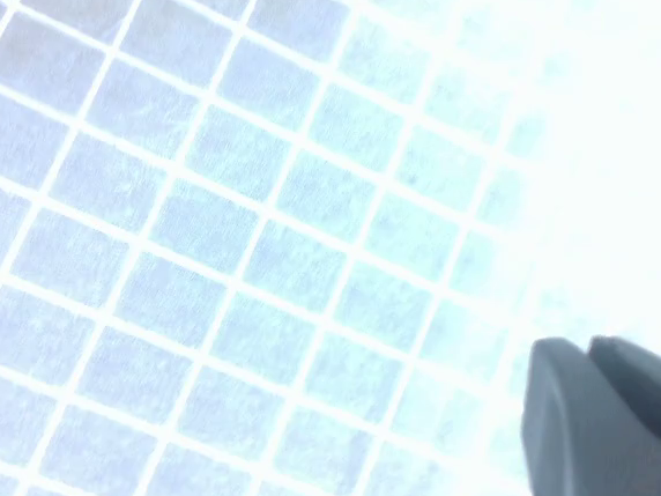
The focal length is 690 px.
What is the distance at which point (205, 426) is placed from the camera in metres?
0.33

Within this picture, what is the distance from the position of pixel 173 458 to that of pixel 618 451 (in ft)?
0.93

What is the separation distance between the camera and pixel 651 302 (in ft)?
1.28

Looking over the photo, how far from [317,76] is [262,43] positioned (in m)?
0.03

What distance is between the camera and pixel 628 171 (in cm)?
39.2

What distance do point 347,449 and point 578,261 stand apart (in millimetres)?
160

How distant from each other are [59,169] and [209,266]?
0.08m

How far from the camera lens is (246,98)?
345 mm

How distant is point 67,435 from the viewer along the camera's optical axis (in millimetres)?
314

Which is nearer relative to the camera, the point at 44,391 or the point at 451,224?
the point at 44,391

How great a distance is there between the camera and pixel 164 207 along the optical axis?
331 millimetres

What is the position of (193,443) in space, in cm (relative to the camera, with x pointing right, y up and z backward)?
(-6.5, -9.2, -32.7)

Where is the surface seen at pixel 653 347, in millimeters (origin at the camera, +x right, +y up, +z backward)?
(176, -54, -387)

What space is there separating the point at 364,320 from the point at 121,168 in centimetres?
14.0

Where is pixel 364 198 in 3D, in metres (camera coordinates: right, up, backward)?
(0.017, 0.025, -0.355)

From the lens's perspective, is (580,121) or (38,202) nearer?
(38,202)

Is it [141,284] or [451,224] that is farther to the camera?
[451,224]

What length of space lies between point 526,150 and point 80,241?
234 mm

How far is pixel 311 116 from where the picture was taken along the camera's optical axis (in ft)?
1.15

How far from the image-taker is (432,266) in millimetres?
361

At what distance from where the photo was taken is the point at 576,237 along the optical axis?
1.251 ft
